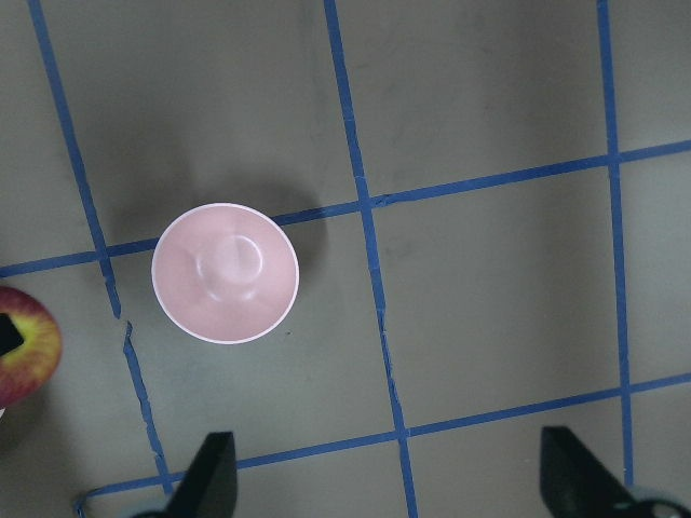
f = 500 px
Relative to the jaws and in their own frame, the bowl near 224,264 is 0.128 m to the left, 0.022 m up and 0.303 m forward.
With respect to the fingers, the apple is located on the left.
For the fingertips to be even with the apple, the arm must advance 0.183 m.
